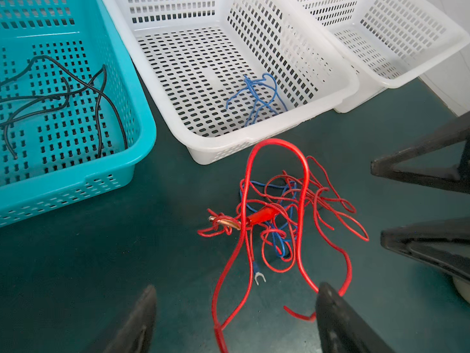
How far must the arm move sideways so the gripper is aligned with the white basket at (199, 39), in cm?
Left by 6.2 centimetres.
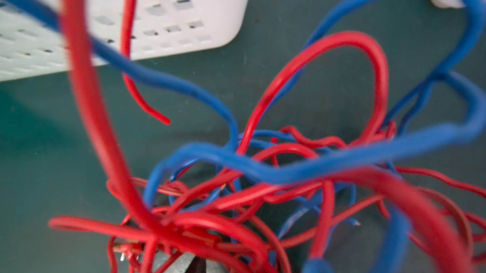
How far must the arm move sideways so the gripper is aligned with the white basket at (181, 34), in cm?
Left by 2.8 centimetres.
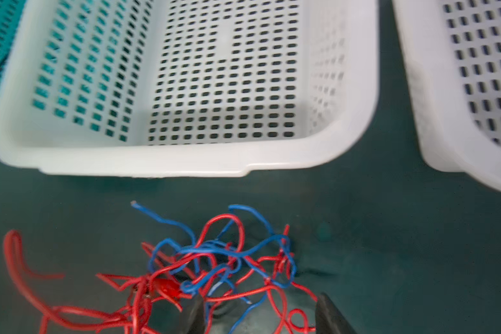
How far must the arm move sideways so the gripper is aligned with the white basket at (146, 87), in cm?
Left by 13.2 centimetres.
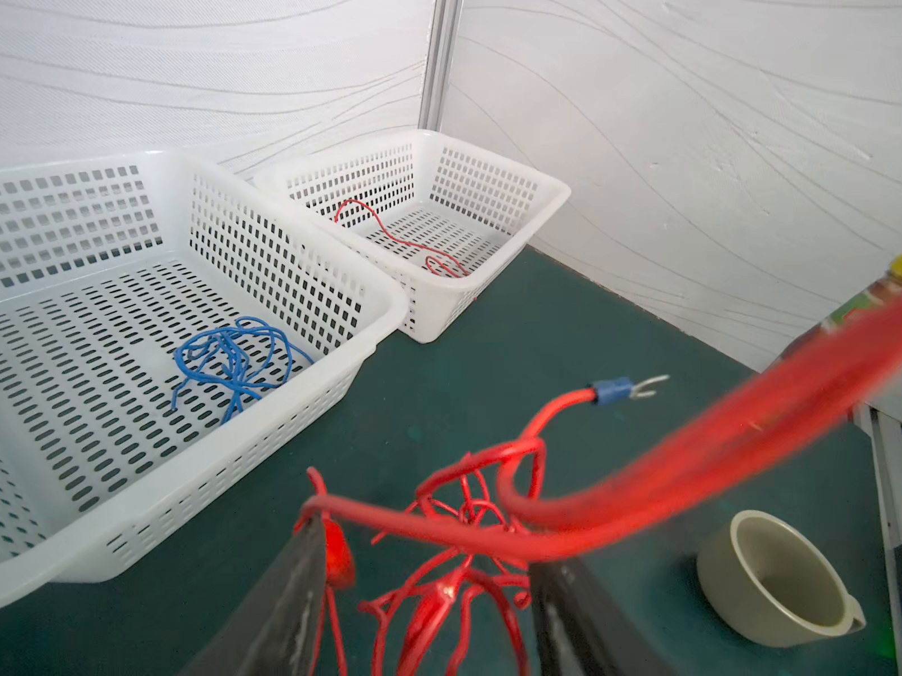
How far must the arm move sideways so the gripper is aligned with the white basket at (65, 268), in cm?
Left by 33.8 centimetres.
